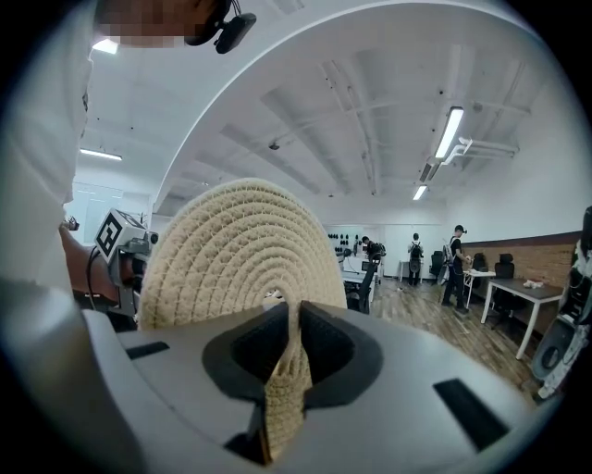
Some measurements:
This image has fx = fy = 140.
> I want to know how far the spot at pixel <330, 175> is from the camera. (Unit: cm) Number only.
425.1
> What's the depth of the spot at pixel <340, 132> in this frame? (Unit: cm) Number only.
251.9
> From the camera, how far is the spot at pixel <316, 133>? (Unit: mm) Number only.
2677
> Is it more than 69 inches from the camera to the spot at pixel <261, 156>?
yes
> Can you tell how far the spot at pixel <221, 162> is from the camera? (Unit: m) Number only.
3.916
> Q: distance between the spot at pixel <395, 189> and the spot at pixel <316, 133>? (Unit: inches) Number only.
149.5
